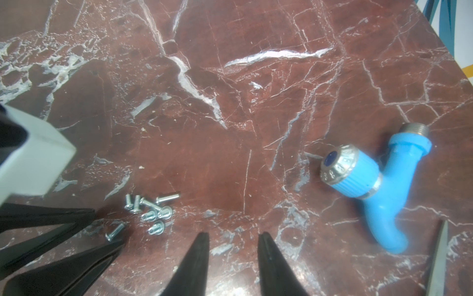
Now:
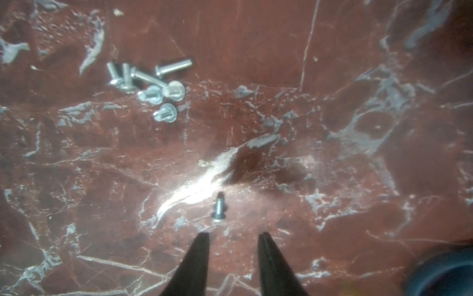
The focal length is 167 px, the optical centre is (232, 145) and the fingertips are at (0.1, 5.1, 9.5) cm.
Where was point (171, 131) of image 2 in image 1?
[157, 240]
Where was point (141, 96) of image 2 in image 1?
[143, 216]
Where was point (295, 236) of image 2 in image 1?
out of view
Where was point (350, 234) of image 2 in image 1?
out of view
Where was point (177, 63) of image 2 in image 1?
[170, 196]
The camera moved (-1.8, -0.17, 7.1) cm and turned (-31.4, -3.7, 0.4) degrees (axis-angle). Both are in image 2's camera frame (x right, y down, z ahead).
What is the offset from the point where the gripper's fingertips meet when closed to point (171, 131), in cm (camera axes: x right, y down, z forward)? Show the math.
Same point in image 1: (157, 240)
Lens distortion: small
With the camera's turn undone = (157, 240) rotated by (31.4, 3.7, -0.4) degrees = (179, 139)
Disparity in x = 179 - 171 = 8 px, too small to triangulate
Depth ~ 11.8 cm
Right of the camera = (x - centre x) * depth / focal length = (171 - 232) * 11.8 / 167 = -4.3 cm
Down from the camera = (y - centre y) * depth / focal length = (131 - 145) * 11.8 / 167 = -1.0 cm
Offset = (right, down, depth) - fingertips = (-4.3, -1.0, 11.8) - (0.1, 5.1, 9.5) = (-4.4, -6.1, 2.3) cm
Would closing now pinch that exact spot? no
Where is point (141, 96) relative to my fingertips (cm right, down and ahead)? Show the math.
Same point in image 1: (143, 216)
Lens distortion: small, but non-square pixels can throw off triangulation
Depth ~ 9.7 cm
Right of the camera ~ -5.3 cm
Down from the camera ~ -2.7 cm
Offset = (right, down, depth) - fingertips = (-5.3, -2.7, 9.7) - (0.1, 5.1, 9.5) = (-5.4, -7.8, 0.2) cm
Would closing now pinch that exact spot? no
